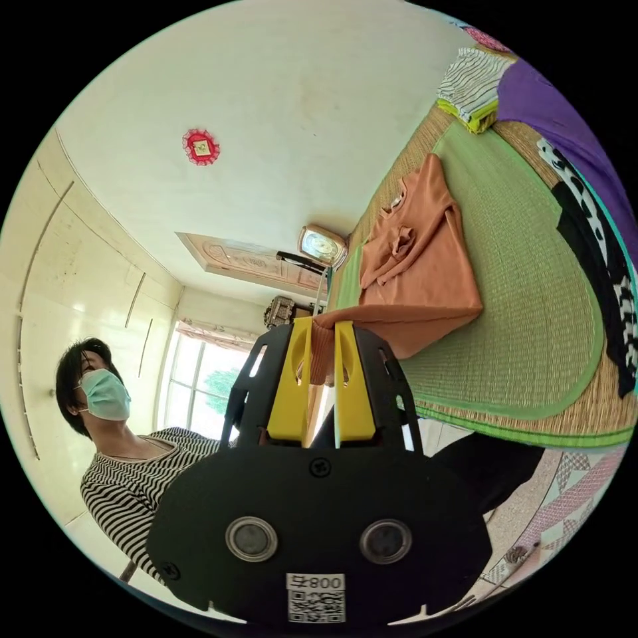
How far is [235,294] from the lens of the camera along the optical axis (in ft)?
10.237

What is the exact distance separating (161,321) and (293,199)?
3.323 metres

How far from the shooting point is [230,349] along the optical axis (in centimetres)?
312.4

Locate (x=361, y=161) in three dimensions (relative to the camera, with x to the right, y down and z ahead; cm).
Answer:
(20.2, -80.7, 72.3)

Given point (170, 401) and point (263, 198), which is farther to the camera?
point (170, 401)

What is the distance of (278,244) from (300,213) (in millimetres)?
460

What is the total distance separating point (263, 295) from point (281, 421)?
3051 mm

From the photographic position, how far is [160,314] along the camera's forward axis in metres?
2.634

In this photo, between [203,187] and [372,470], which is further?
[203,187]

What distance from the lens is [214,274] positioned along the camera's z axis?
2.437 metres

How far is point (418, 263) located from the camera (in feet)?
1.457

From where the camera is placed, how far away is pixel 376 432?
0.197ft

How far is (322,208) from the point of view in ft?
3.596

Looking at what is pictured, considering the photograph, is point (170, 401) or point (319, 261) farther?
point (170, 401)

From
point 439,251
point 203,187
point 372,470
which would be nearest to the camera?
point 372,470

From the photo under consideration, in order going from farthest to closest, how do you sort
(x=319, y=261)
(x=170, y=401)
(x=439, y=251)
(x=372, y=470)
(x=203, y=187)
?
1. (x=170, y=401)
2. (x=319, y=261)
3. (x=203, y=187)
4. (x=439, y=251)
5. (x=372, y=470)

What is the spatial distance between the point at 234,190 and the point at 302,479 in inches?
57.30

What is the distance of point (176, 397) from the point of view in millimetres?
2978

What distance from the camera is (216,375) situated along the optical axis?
10.538 ft

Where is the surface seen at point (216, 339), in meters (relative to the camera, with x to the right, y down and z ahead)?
(-1.934, 0.332, 3.108)

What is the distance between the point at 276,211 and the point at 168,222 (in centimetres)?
123.6

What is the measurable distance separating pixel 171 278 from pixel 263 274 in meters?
1.961

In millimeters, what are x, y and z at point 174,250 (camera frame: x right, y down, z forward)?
(-1909, -929, 1870)
